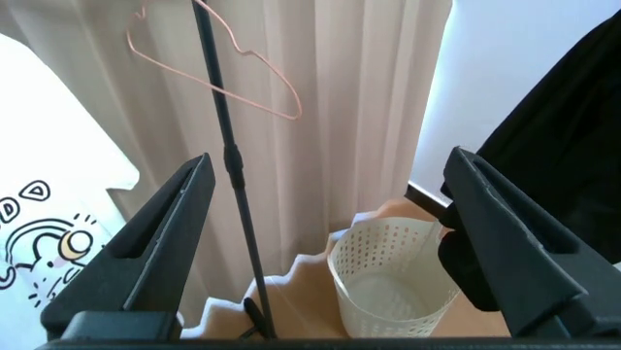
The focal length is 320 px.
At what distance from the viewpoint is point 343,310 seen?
1002 millimetres

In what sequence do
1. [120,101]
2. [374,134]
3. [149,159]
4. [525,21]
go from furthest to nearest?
1. [374,134]
2. [525,21]
3. [149,159]
4. [120,101]

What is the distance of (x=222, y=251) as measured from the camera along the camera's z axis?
3.359 feet

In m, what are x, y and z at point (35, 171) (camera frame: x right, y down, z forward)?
(-0.408, -0.001, 0.484)

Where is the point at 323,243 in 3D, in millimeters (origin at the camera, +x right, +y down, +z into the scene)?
(78, 294, 1329)

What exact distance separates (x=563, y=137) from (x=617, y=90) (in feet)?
0.27

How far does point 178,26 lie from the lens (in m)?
0.64

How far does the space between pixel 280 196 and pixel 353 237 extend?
0.30 metres

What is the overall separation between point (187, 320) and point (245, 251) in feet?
1.01

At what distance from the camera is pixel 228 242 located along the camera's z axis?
3.377ft

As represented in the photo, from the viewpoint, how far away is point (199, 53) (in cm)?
69.2

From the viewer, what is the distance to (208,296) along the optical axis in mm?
1190

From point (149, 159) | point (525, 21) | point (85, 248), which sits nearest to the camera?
point (85, 248)

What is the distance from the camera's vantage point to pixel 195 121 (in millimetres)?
757

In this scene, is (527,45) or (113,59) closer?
(113,59)

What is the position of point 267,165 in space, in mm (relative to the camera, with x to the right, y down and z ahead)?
(-111, -21, 950)

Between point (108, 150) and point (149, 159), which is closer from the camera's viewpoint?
point (108, 150)

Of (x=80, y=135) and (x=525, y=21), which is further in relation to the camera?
(x=525, y=21)

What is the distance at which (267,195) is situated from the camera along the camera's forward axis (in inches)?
40.11

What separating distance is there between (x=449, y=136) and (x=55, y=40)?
4.160 ft

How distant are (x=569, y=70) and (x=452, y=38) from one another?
78.3 centimetres

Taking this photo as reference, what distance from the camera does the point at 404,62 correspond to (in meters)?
1.11

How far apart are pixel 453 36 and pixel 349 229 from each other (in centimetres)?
77.8
